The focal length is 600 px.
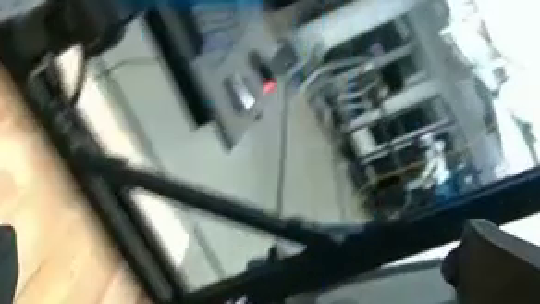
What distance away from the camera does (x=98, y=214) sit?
2.158 feet

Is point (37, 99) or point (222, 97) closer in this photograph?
point (37, 99)

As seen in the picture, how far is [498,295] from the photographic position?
9.8cm

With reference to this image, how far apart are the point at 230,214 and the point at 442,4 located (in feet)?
14.975

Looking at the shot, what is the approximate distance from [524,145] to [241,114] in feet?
13.895

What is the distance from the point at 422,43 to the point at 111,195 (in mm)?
4564

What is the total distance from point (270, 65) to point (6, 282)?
163.0 centimetres

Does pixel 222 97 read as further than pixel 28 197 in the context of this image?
Yes

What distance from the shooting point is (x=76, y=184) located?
643 millimetres

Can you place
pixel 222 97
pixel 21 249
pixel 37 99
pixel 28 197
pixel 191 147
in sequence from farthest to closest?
pixel 191 147 > pixel 222 97 > pixel 37 99 > pixel 28 197 > pixel 21 249

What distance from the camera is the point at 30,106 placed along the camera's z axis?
610mm

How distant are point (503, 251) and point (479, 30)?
5.048m

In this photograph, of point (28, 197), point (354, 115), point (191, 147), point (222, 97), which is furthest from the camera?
point (354, 115)

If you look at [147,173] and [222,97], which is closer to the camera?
[147,173]

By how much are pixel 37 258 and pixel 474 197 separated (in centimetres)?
43.2

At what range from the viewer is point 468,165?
16.482ft

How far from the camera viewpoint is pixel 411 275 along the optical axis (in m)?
2.433

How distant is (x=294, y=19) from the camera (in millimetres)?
5053

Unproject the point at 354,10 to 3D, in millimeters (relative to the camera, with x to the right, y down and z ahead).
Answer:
(654, -1144, 4973)

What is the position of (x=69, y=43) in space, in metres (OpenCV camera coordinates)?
(-0.207, -0.112, 0.593)

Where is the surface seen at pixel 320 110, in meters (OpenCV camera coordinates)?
(0.404, -0.354, 5.184)

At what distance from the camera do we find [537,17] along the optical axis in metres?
4.665

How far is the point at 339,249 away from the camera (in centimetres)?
65.6
